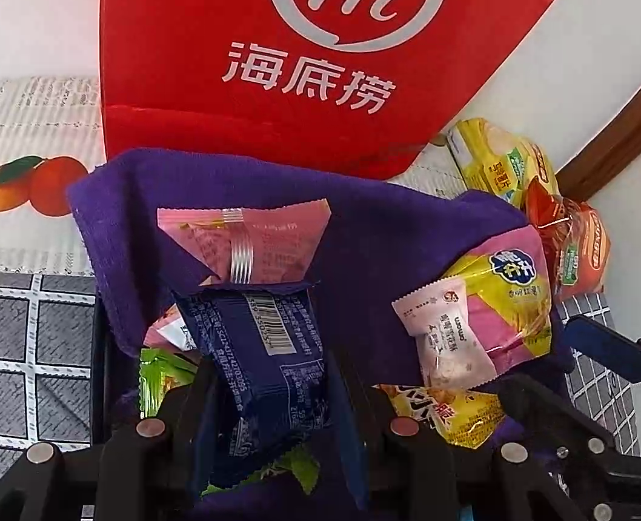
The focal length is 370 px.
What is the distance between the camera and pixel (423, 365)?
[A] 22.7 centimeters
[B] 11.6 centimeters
[A]
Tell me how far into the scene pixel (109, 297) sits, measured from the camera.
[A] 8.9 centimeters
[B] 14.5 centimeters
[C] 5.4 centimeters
[B]
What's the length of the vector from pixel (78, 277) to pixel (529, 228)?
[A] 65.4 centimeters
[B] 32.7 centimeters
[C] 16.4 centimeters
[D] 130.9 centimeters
[B]
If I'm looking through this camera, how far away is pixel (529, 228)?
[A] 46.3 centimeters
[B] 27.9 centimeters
[B]
